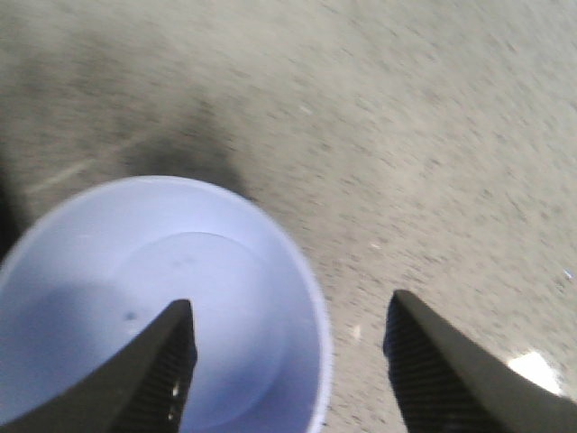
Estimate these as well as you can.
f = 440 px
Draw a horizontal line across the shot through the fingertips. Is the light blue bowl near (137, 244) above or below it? Above
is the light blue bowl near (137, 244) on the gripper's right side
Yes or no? No
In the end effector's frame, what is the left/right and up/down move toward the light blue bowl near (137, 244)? Left by 3.4 in, then down by 1.4 in
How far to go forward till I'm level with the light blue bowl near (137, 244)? 5.0 in
